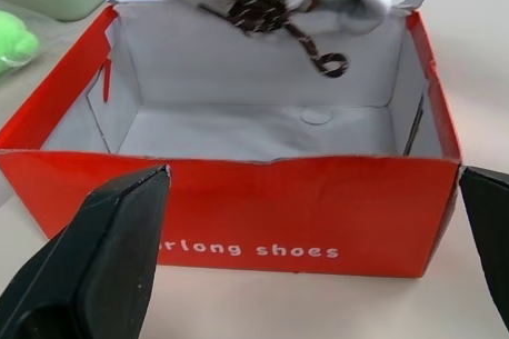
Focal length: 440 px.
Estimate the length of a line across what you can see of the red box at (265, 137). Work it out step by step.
Real span ≈ 20.3 cm
Edge pixels: (6, 125), (457, 147)
Span in pixels = √((457 - 6)² + (147 - 125)²) = 452 px
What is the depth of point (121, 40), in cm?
29.3
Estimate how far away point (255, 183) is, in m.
0.186
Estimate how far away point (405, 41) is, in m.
0.274
